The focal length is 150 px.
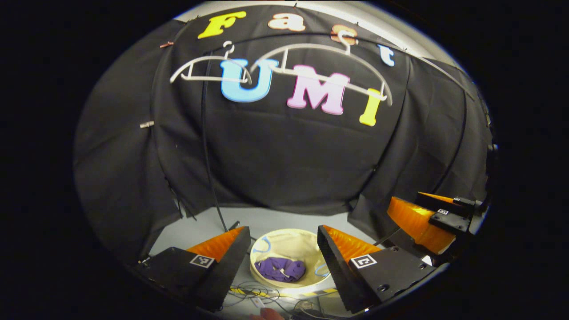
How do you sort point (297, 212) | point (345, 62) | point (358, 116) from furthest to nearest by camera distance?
1. point (297, 212)
2. point (358, 116)
3. point (345, 62)

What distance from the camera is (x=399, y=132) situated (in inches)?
33.71

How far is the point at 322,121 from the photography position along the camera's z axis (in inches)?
31.80

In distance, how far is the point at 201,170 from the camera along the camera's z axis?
936 mm

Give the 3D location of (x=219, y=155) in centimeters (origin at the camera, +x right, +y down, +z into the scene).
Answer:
(-42.7, -4.5, 86.8)

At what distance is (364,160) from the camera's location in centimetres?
102.4

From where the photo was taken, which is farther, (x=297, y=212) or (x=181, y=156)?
(x=297, y=212)

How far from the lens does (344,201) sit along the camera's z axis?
1.317m

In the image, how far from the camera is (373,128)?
0.861 m

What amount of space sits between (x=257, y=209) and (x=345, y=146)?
96.8 cm

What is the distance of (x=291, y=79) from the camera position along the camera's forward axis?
2.131ft

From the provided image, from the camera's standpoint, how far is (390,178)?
98.0 centimetres

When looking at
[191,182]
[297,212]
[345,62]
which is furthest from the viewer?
[297,212]

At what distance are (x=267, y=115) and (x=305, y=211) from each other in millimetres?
997

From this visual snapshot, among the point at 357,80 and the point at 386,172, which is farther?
the point at 386,172

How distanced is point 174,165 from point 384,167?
1.734 m

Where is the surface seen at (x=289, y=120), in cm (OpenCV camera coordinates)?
(3.2, -26.6, 78.8)

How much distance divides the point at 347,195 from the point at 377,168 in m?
0.419

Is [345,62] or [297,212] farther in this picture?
[297,212]

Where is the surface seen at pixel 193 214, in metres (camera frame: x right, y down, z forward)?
(-0.847, 0.566, 1.038)

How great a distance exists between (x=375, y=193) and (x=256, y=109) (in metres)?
1.277

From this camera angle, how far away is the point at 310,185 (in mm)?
1094

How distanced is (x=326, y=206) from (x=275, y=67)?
134.5 centimetres
